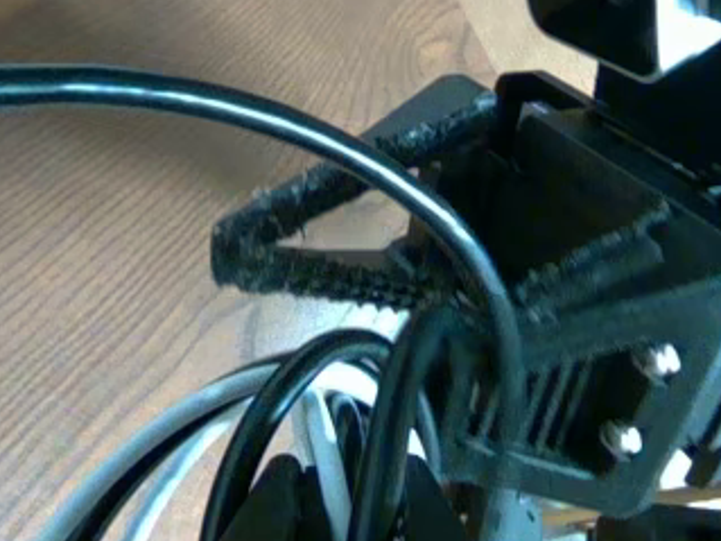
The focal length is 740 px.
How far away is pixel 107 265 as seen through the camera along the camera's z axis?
32.9cm

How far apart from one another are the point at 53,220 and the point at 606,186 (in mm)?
242

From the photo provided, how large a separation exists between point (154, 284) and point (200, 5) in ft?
0.61

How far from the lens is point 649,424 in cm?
14.2

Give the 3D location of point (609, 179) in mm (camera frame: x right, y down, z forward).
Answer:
(52, -19, 155)

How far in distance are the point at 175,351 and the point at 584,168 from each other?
23.8 cm

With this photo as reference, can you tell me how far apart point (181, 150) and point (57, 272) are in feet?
0.35

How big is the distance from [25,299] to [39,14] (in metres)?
0.14

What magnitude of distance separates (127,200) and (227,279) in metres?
0.20

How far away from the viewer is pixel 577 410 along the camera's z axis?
5.91 inches

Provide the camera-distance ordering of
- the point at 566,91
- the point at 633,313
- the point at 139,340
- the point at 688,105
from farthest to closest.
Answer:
the point at 139,340, the point at 566,91, the point at 688,105, the point at 633,313

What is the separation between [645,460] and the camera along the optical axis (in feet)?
0.48

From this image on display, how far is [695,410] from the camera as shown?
139 mm

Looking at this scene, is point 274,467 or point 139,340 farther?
point 139,340

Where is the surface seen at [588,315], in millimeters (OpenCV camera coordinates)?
(40, 8, 129)

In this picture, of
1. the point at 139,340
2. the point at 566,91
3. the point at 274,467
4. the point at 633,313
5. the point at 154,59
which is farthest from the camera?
the point at 154,59

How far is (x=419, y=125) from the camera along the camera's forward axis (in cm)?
18.2

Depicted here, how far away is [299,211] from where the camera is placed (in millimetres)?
173

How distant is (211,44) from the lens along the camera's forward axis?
1.419ft

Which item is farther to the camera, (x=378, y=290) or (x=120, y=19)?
(x=120, y=19)

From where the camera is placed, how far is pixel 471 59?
30.71 inches

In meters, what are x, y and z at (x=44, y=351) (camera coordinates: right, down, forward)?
(-0.127, 0.032, 0.293)

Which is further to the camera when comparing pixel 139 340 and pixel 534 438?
pixel 139 340
